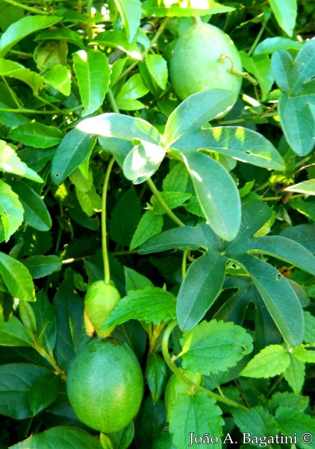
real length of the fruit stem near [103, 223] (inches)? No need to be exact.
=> 4 in
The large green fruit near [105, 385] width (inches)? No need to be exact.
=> 2 in
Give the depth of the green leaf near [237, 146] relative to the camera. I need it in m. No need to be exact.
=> 0.44 m
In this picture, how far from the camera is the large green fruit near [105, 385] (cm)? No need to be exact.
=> 47 cm
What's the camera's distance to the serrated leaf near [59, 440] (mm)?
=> 505 mm
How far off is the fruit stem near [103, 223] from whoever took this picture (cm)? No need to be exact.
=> 51 cm
